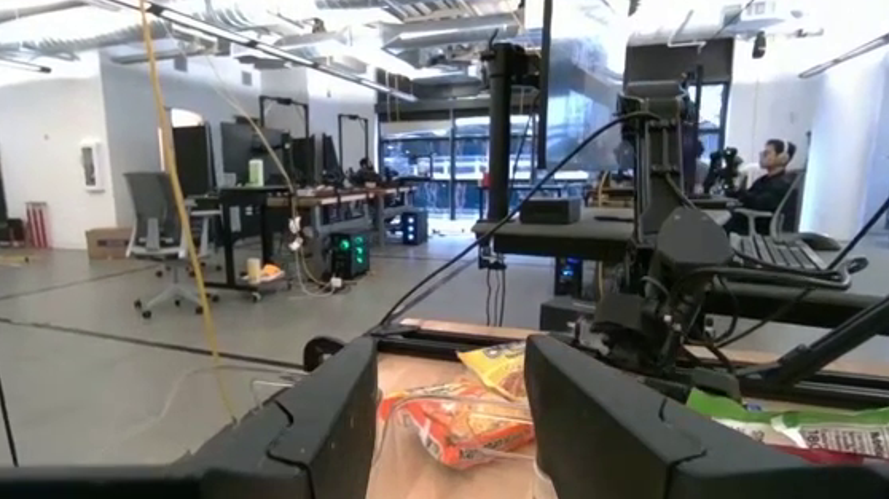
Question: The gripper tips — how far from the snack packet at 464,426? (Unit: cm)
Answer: 38 cm

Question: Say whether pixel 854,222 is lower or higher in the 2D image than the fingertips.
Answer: higher

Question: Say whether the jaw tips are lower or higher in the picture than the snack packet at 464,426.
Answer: higher

